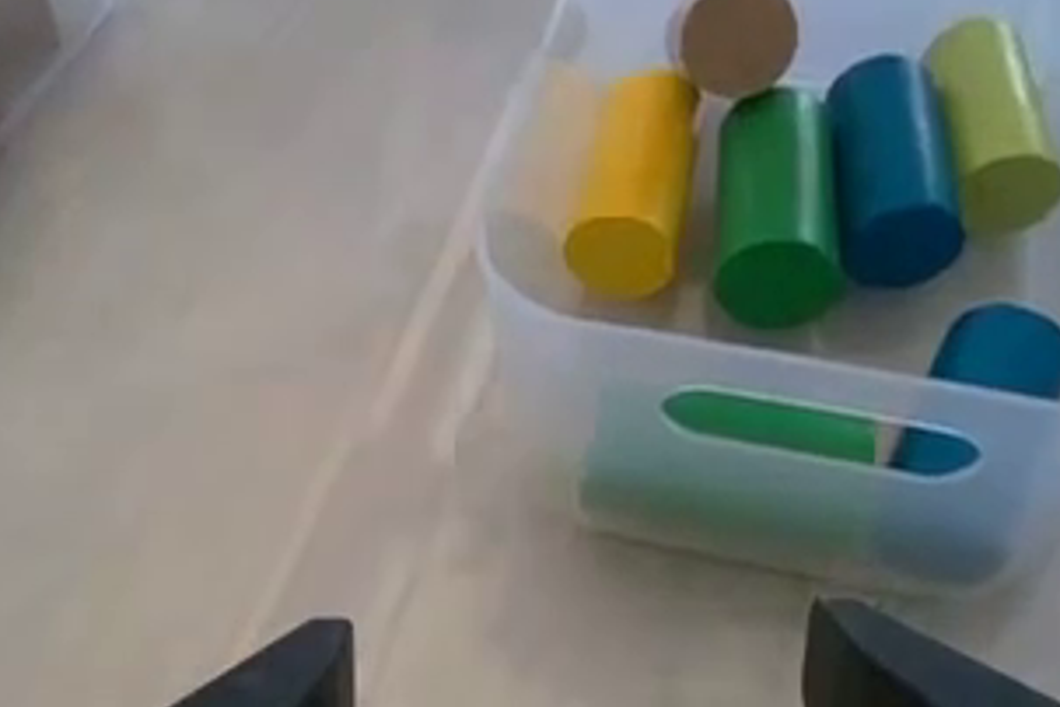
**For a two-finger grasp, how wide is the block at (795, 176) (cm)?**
Around 2.7 cm

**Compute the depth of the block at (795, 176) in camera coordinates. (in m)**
Around 0.284 m

